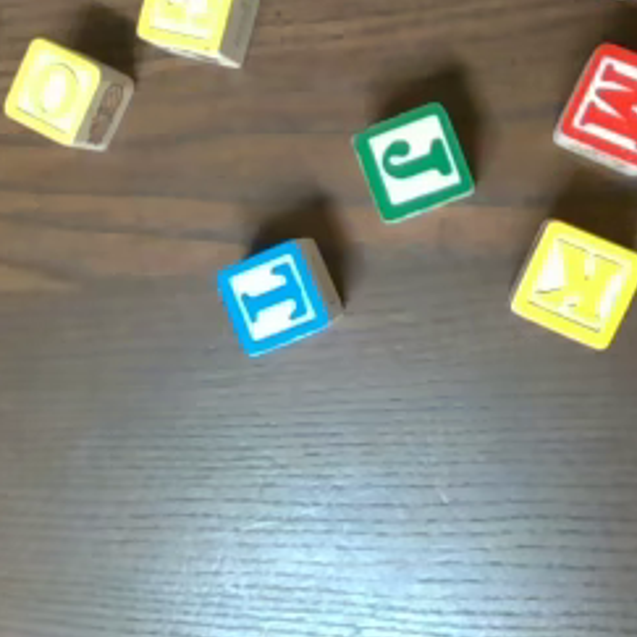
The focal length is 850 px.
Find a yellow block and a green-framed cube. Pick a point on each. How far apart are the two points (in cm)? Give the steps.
Yellow block: at (583, 271), depth ~ 25.1 cm
Green-framed cube: at (412, 163), depth ~ 26.4 cm
Gap in the image plane ~ 5.8 cm
Depth gap = 26.4 - 25.1 = 1.3 cm
Distance = sqrt(gap in the image plane**2 + depth gap**2) = sqrt(5.8**2 + 1.3**2) = 5.9 cm
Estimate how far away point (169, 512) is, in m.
0.32
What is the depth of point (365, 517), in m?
0.30
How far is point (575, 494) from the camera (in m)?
0.28
